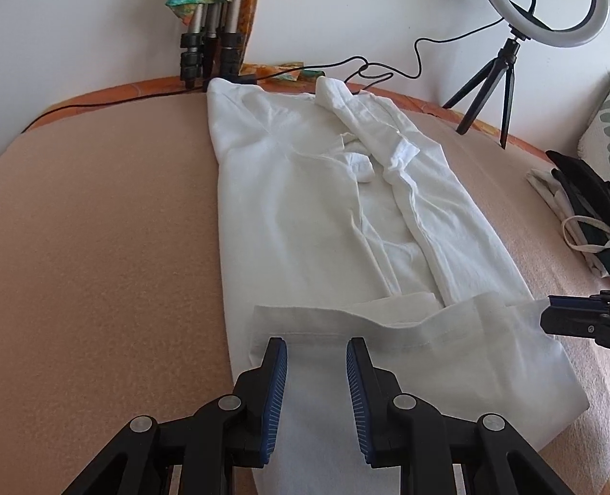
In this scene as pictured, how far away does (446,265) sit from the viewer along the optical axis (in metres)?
0.18

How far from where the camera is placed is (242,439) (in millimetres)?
64

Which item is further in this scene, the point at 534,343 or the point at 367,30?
the point at 367,30

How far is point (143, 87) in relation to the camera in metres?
0.33

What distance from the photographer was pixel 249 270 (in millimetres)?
152

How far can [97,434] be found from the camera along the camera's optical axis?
90 millimetres

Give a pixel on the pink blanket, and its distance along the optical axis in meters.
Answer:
[81, 264], 0.145 meters

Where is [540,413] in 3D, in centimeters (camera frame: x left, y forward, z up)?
(-14.5, 11.6, -9.9)

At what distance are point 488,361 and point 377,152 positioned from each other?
174mm

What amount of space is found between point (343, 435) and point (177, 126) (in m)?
0.29

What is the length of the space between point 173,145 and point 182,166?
0.04 meters

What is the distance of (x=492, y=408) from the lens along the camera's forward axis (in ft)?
0.38

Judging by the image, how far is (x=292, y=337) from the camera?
0.418ft

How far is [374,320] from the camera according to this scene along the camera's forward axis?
0.14 meters

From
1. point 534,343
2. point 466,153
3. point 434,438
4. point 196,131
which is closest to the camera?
point 434,438

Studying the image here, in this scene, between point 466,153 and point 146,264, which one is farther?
point 466,153

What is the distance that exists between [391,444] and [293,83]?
417 mm

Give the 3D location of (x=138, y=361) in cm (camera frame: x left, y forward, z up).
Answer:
(8.1, 11.8, -5.3)
